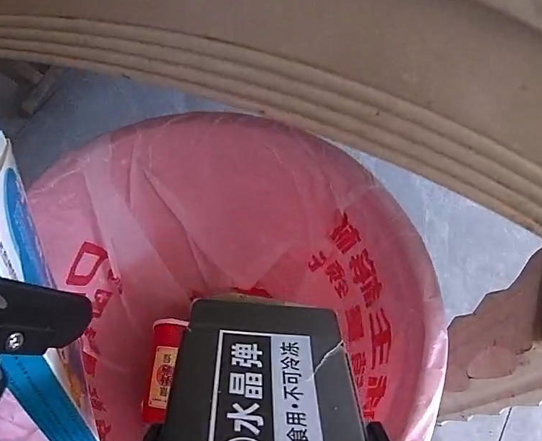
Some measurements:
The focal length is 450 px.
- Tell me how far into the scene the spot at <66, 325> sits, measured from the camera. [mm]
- 112 mm
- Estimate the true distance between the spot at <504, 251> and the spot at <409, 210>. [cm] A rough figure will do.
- 14 cm
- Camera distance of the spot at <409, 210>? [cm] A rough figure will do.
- 56 cm
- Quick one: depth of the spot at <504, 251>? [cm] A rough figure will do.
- 54 cm
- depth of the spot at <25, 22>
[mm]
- 161 mm
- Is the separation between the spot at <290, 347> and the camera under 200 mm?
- yes
